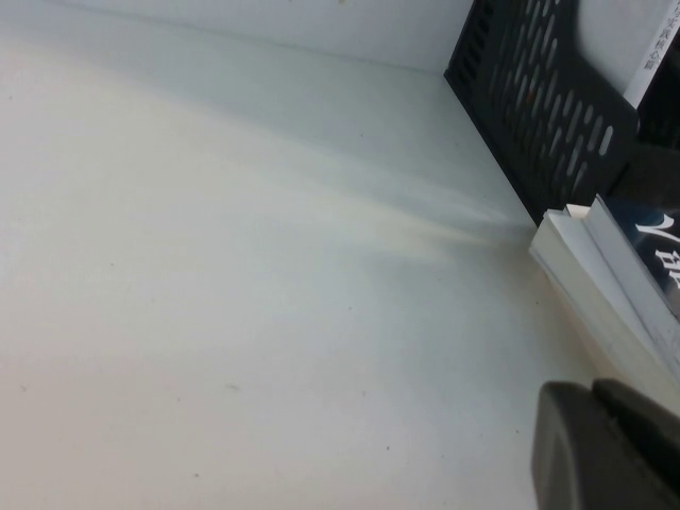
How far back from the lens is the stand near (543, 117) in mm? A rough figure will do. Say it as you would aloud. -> four hundred fifty-four millimetres
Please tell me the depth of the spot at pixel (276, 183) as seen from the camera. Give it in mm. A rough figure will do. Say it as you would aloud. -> four hundred twelve millimetres
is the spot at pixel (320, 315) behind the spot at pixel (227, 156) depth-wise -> no
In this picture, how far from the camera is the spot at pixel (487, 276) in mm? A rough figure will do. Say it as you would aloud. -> three hundred ninety-six millimetres
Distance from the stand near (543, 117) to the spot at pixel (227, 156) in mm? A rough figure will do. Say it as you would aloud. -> two hundred twenty-two millimetres
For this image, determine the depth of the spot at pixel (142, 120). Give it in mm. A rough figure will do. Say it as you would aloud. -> four hundred twenty-five millimetres
